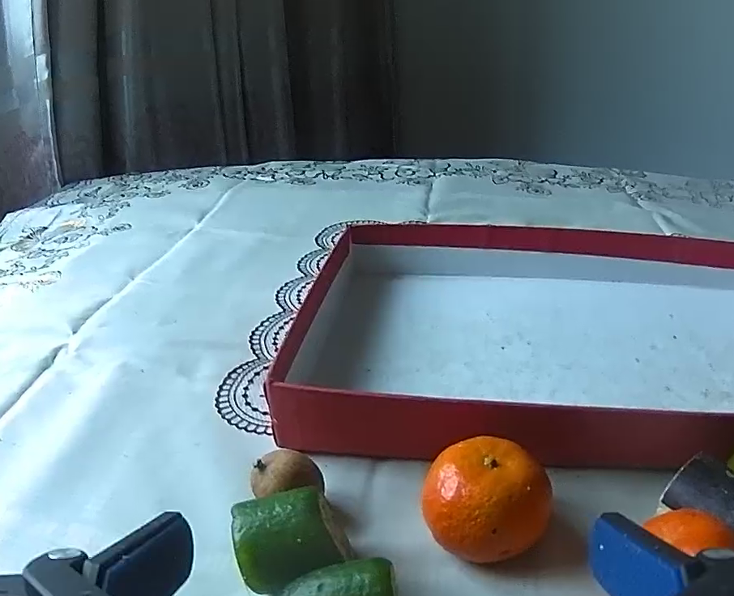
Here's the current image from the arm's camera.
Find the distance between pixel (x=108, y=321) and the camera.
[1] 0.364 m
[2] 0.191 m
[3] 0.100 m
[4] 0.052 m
1
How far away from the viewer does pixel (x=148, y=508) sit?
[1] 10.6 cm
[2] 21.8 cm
2
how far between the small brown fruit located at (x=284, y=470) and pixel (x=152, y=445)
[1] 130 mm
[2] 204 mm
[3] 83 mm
3
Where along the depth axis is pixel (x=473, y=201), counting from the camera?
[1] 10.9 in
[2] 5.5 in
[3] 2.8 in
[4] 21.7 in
4
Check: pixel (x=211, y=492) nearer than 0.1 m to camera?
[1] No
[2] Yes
1
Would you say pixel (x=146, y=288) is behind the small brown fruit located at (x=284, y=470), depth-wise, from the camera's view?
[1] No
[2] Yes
2
